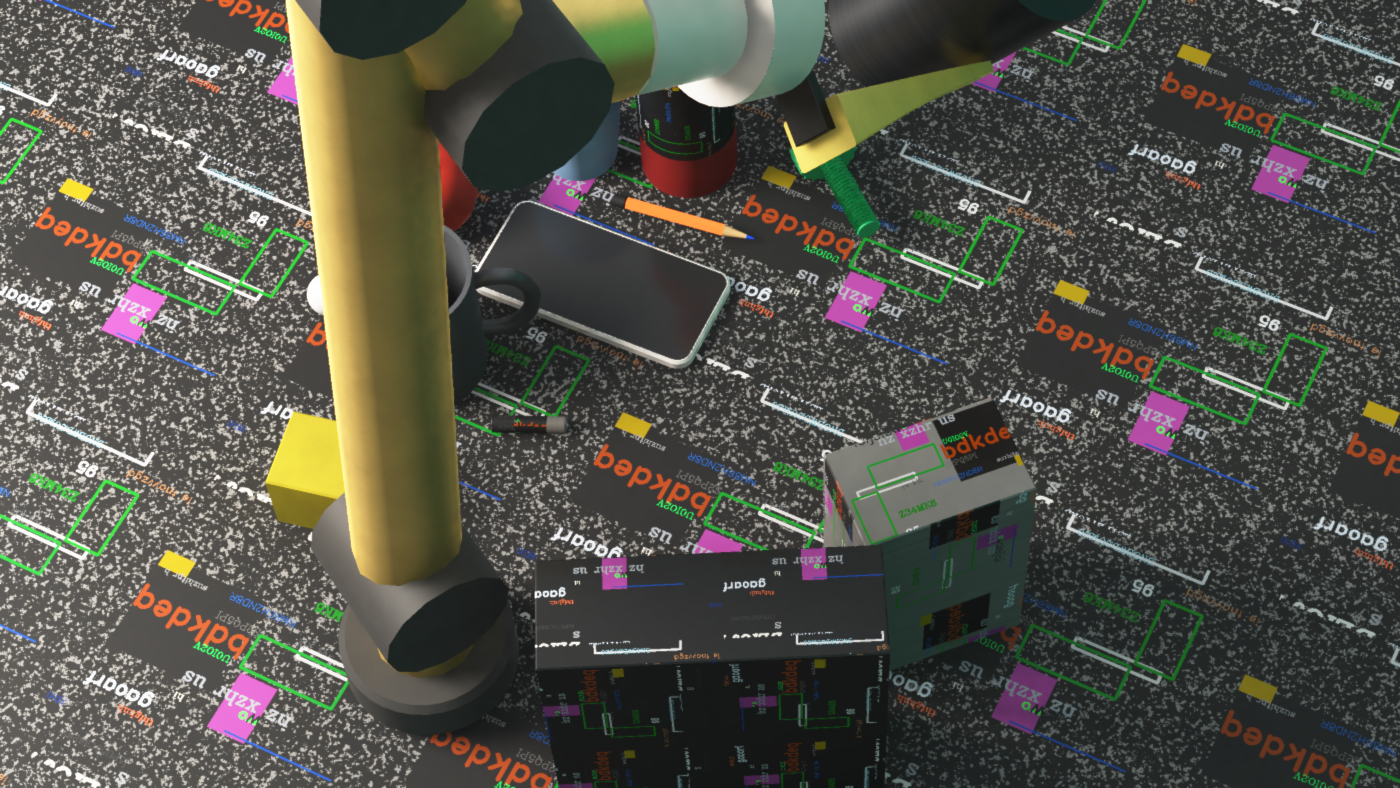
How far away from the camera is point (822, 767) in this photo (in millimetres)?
1584

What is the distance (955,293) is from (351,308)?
0.553 metres

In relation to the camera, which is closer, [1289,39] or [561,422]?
[561,422]

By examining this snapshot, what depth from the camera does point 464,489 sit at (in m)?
1.747

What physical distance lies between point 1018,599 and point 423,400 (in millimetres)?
408

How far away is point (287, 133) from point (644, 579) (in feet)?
1.714

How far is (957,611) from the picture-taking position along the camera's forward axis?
164.3 centimetres

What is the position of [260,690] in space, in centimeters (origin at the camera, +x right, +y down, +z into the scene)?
(-24.9, 16.8, 168.6)

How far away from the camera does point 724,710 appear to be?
1.517 meters

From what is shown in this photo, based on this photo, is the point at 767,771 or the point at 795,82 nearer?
the point at 795,82

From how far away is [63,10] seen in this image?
1.938 meters

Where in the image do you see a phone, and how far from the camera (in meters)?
[608,284], 1.806 meters

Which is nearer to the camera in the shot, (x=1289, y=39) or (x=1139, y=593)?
(x=1139, y=593)

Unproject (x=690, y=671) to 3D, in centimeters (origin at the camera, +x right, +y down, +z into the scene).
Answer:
(-0.5, 13.8, 147.6)

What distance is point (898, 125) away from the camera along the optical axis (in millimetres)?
1868

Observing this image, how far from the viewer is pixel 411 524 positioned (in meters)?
1.504

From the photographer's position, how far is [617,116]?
5.965 feet

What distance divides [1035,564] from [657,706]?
298 mm
